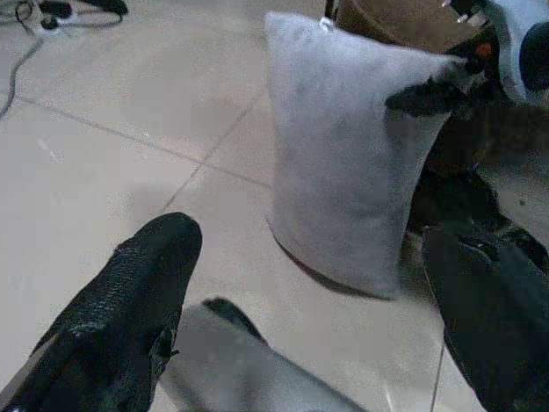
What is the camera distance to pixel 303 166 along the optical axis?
1.569 ft

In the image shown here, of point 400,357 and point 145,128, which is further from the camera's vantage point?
point 145,128

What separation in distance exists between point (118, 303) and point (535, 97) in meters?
0.338

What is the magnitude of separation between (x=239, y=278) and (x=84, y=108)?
2.061 feet

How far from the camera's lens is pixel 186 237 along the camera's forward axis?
9.2 centimetres

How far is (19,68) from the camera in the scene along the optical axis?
102.6 centimetres

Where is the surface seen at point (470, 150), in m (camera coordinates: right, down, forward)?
(0.259, -0.073, 0.471)

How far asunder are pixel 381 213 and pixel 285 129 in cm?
16.7

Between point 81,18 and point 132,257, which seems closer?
point 132,257

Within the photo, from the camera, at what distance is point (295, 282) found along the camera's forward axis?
64.0 cm

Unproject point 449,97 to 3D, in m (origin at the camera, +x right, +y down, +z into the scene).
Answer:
(0.159, -0.098, 0.324)

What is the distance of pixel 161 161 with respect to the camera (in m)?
0.821

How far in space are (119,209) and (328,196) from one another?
0.473m

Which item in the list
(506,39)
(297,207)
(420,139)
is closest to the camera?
(506,39)

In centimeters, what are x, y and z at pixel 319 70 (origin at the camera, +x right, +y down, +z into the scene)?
(5.1, -15.2, 40.5)

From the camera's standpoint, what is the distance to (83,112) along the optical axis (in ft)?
2.995

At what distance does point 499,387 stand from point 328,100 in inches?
14.51

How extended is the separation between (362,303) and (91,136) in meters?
0.718

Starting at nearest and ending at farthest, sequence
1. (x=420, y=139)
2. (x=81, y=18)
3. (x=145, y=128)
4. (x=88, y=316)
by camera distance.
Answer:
(x=88, y=316), (x=420, y=139), (x=145, y=128), (x=81, y=18)

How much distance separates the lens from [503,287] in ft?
0.226

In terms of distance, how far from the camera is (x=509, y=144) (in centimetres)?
44.0

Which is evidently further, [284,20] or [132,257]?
[284,20]

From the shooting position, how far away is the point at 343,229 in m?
0.514
